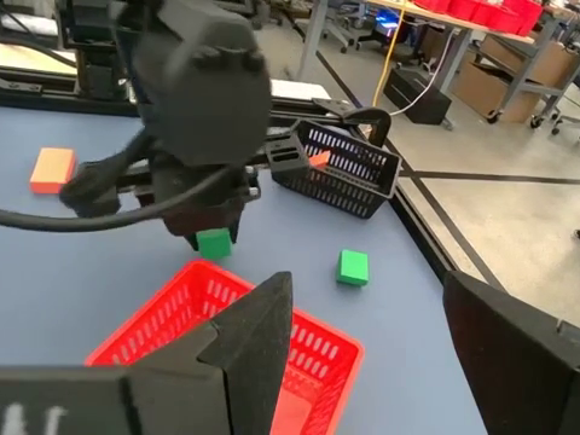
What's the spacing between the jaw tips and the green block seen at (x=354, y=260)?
29.8cm.
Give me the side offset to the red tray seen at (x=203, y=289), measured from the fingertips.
Left by 11.3cm.
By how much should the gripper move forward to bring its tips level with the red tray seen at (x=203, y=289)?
17.9cm.
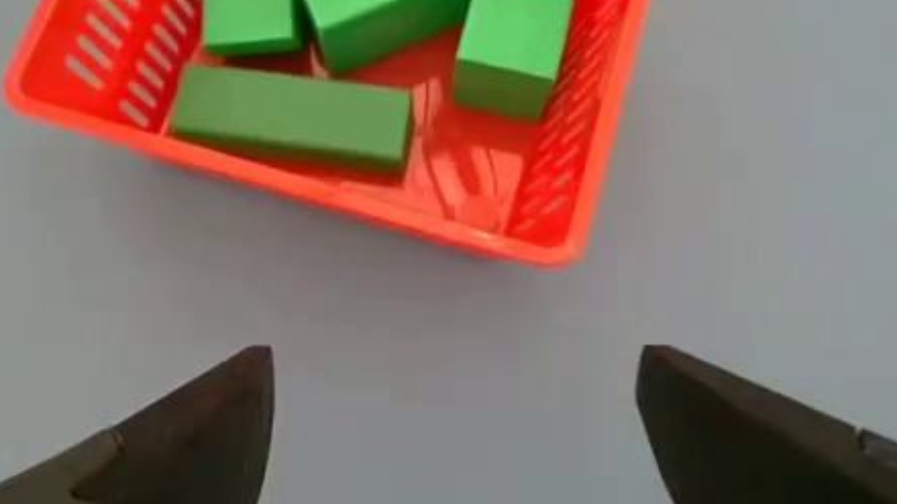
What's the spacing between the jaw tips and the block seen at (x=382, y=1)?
12.8cm.
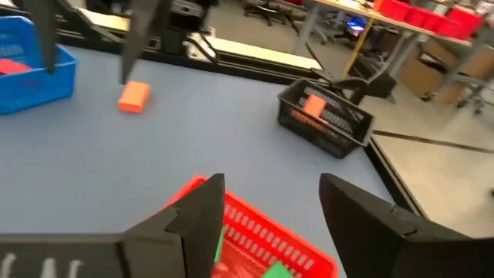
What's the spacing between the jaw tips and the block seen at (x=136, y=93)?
33.5cm.
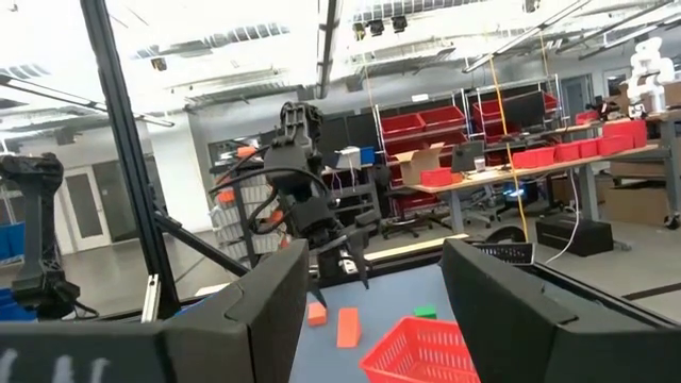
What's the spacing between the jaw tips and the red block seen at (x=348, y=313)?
44.9cm.
